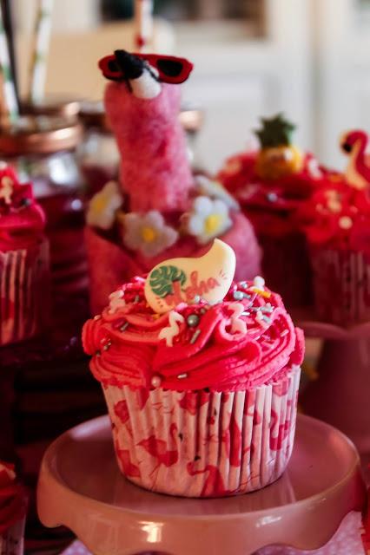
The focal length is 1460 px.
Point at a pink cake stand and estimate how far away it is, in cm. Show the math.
Position in the image: (191, 520)
Edges: (37, 499), (363, 497)
Size in pixels = sqrt((363 - 37)^2 + (499 - 497)^2) = 326 px
Real size: about 11.7 cm
Depth = focal length * real size / size in pixels = 1460 * 11.7 / 326 = 52.4 cm
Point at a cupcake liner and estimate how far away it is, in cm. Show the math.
Position in the image: (204, 436)
Edges: (114, 441), (293, 433)
Size in pixels = sqrt((293 - 114)^2 + (441 - 433)^2) = 179 px
Real size: about 6.5 cm
Depth = focal length * real size / size in pixels = 1460 * 6.5 / 179 = 53.0 cm
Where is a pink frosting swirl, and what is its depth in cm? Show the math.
Position in the image: (195, 342)
Edges: (84, 345), (301, 338)
Size in pixels = sqrt((301 - 84)^2 + (345 - 338)^2) = 217 px
Real size: about 7.7 cm
Depth = focal length * real size / size in pixels = 1460 * 7.7 / 217 = 51.8 cm
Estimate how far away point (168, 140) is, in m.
0.614
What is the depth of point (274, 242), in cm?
71.7
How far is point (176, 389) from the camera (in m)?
0.512
